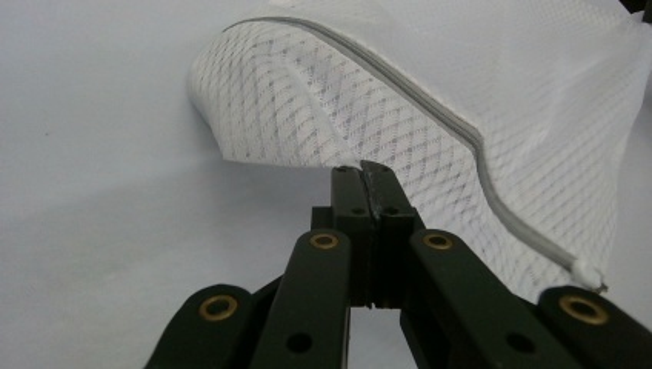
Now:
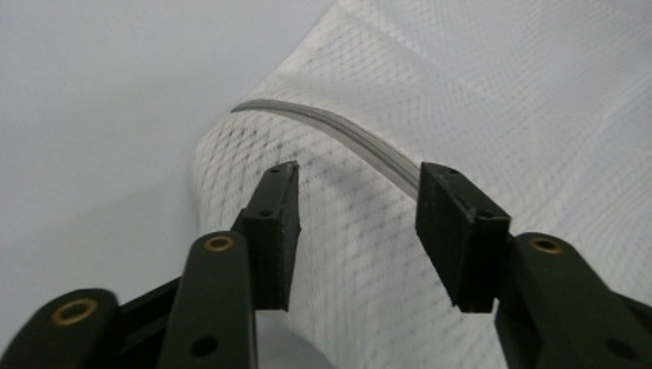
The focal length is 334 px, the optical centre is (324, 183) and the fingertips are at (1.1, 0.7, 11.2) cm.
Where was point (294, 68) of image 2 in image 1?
[281, 5]
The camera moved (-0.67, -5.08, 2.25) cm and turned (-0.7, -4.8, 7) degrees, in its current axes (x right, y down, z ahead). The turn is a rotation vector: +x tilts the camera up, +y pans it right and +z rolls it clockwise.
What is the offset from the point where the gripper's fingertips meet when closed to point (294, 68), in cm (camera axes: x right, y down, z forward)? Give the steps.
In image 1: (281, 5)
Lens distortion: small
Without the rotation = (281, 5) rotated by (0.7, 4.8, -7) degrees = (287, 6)
Parallax in y = 6 - 68 = -62 px
Pixels from centre = 6 - 183 = -177 px
Depth = (focal length * move down - pixels from centre * move ahead) / parallax = (334 * (-5.08) - (-177) * 2.25) / (-62) = (-1696.72 - (-398.25)) / (-62) = -1298.47 / (-62) = 20.9 cm
Right of the camera = (x - centre x) * depth / focal length = (294 - 324) * 20.9 / 334 = -1.9 cm
Down from the camera = (y - centre y) * depth / focal length = (68 - 183) * 20.9 / 334 = -7.2 cm
Offset = (right, down, depth) - fingertips = (-1.9, -7.2, 20.9) - (1.1, 0.7, 11.2) = (-3.0, -7.9, 9.7) cm
Between the fingers? no
